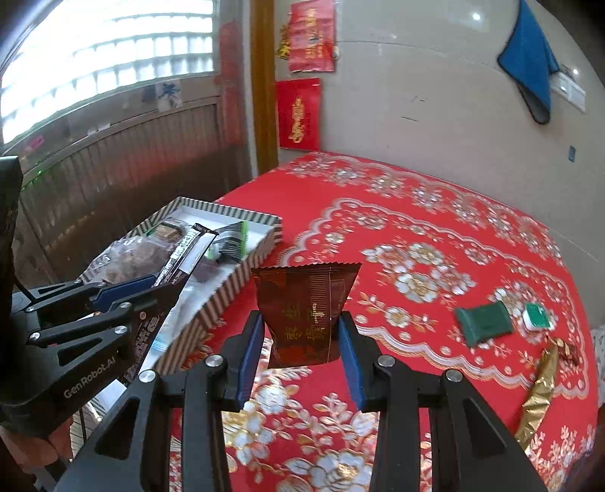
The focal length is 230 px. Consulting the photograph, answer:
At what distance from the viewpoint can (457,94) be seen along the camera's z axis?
0.40m

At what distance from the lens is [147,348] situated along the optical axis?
11.7 cm

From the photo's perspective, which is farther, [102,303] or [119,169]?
[119,169]

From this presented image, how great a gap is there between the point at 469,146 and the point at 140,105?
85.0cm

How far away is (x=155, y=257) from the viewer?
0.820ft

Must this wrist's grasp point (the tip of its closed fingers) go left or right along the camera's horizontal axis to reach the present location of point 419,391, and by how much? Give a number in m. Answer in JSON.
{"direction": "right", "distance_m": 0.040}

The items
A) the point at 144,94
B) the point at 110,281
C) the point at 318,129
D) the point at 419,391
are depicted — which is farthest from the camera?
the point at 318,129

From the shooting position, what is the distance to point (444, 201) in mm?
455

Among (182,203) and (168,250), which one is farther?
(182,203)

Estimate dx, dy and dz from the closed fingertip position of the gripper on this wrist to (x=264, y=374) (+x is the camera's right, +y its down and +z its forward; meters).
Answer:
(-0.033, 0.071, 0.061)

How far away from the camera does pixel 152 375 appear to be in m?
0.06

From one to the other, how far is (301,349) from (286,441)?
10.0 cm

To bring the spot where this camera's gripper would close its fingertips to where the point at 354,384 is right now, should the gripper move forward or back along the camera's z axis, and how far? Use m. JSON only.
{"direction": "back", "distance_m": 0.056}

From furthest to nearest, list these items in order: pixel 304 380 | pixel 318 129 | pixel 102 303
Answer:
pixel 318 129
pixel 304 380
pixel 102 303

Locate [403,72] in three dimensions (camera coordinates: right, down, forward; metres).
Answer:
(0.288, -0.508, 0.447)

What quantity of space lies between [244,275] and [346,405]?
0.580 ft

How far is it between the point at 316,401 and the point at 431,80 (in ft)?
2.41

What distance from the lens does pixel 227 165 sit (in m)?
0.69

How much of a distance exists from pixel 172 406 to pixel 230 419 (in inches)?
4.91

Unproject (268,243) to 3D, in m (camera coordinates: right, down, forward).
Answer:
(-0.041, -0.015, 0.301)

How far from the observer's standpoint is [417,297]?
0.832 feet

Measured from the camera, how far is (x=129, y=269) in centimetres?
24.1

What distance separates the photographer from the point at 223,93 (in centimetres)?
54.8

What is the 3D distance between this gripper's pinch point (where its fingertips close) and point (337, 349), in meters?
0.03

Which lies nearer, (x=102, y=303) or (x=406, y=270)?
(x=102, y=303)

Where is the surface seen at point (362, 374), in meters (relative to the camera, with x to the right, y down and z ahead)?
(0.022, 0.041, 0.072)

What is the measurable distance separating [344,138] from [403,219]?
41.1cm
